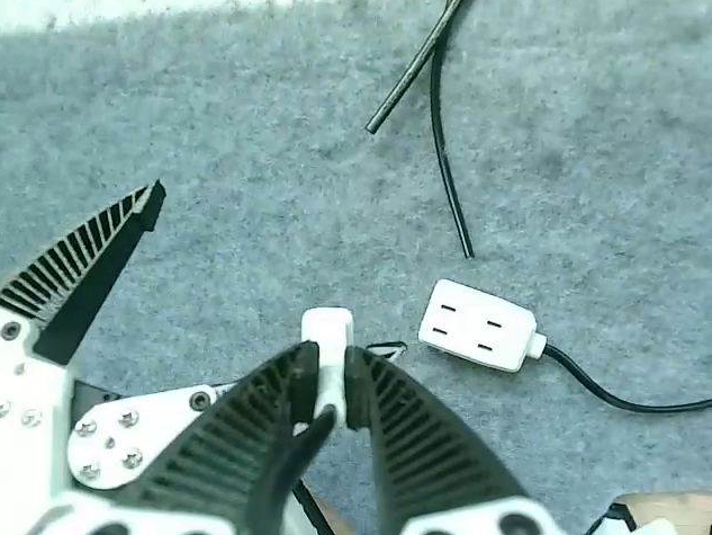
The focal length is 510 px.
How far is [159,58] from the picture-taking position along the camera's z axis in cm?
26.8

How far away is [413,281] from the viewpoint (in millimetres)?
253

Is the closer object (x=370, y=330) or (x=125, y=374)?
(x=370, y=330)

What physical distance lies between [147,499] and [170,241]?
221 mm

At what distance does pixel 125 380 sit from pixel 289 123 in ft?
0.590

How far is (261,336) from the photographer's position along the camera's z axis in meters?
0.277

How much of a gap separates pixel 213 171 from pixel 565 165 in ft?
0.573

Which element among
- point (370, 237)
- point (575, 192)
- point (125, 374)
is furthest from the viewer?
point (125, 374)

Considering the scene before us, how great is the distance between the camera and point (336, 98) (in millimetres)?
248

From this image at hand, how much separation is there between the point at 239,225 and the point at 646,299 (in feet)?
0.661

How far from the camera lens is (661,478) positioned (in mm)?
237

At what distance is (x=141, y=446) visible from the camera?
0.132 m

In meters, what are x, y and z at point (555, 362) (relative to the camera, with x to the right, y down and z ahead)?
(0.095, 0.045, 0.241)

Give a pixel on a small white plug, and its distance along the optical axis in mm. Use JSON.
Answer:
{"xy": [327, 327], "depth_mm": 153}

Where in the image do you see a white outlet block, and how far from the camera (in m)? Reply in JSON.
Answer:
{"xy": [479, 327], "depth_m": 0.228}

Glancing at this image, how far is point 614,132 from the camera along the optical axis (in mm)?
218

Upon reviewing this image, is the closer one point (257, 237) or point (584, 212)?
point (584, 212)

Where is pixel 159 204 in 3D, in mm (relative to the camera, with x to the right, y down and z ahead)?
(-70, -22, 183)

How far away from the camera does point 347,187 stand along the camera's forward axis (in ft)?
0.833
